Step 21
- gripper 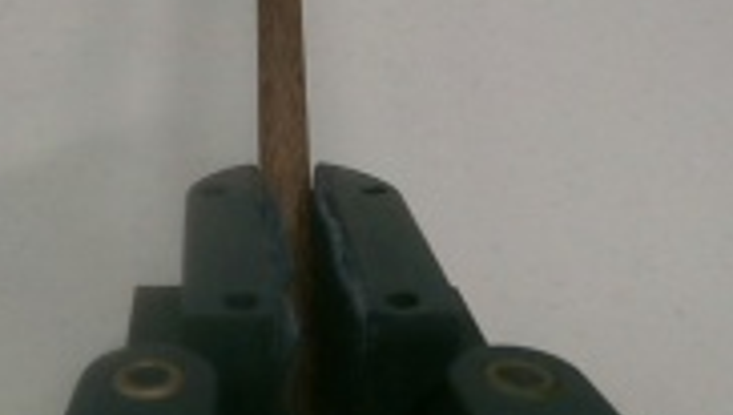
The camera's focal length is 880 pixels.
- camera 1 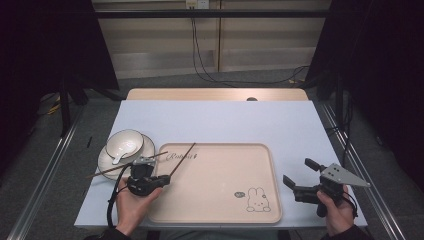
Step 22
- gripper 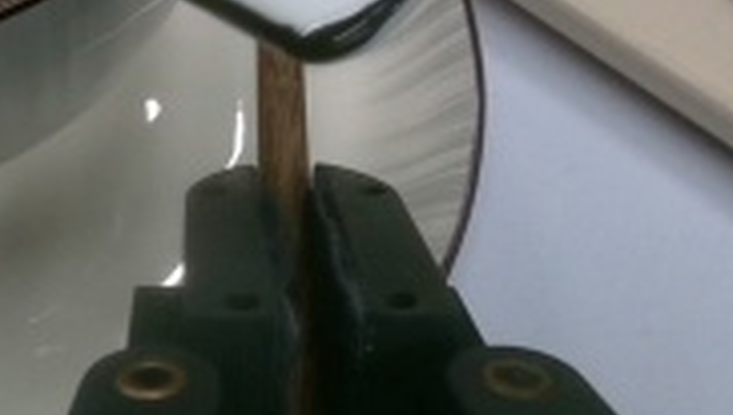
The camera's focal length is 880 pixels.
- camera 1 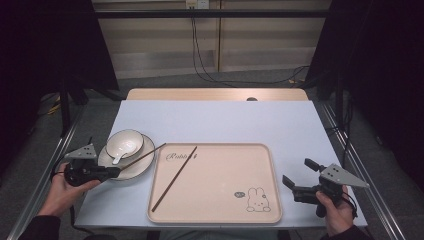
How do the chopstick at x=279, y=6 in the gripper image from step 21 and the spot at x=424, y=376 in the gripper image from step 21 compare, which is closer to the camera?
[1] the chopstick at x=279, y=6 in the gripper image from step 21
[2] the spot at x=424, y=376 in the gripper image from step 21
2
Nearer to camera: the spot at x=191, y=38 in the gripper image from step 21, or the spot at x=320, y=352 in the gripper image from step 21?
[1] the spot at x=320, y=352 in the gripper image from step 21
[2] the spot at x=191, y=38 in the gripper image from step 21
1
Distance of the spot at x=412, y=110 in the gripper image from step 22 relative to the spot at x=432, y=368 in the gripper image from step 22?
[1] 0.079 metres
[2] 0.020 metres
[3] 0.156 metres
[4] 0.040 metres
1
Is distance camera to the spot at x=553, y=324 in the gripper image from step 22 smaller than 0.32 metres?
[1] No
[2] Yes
2
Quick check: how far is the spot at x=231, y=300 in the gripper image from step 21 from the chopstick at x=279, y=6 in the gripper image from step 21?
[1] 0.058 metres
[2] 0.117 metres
1
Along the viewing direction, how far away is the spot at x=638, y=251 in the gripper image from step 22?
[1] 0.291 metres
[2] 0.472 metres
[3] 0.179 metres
3
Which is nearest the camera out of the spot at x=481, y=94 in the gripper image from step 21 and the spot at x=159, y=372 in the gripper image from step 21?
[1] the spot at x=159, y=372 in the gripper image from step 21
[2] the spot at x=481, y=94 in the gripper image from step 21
1
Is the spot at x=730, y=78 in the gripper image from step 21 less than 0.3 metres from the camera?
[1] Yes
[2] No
1
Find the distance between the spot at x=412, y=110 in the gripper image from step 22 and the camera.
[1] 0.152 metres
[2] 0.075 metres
1
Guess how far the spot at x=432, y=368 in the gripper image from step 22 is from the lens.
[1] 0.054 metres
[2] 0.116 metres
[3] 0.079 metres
3
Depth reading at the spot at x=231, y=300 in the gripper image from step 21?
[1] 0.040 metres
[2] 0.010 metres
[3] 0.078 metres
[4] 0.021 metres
3
